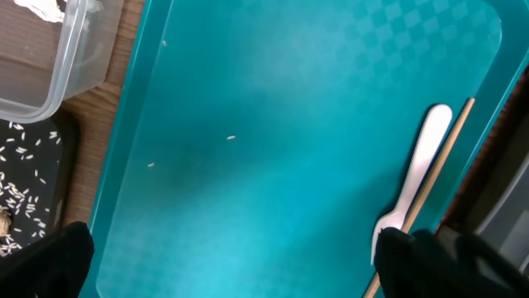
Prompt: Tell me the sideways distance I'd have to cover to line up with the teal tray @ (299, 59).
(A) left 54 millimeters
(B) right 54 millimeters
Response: (B)

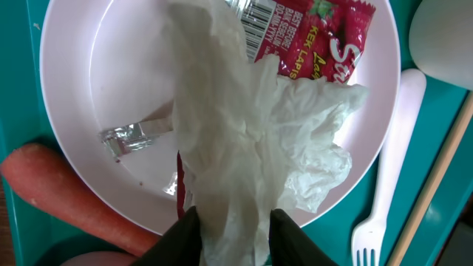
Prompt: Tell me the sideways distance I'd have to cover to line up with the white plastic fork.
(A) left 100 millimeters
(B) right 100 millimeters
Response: (B)

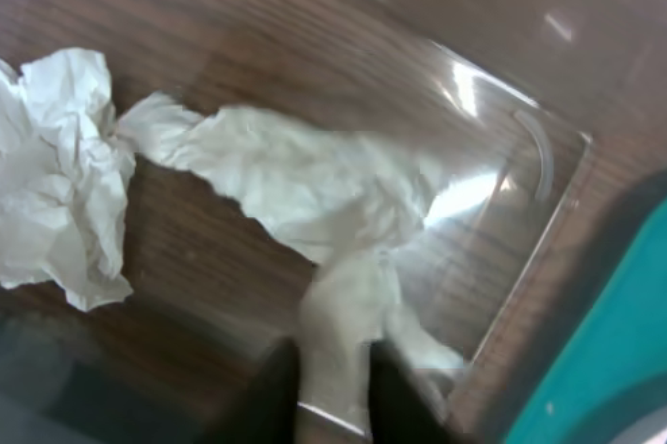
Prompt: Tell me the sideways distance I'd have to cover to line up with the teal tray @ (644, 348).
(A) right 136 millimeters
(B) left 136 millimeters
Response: (A)

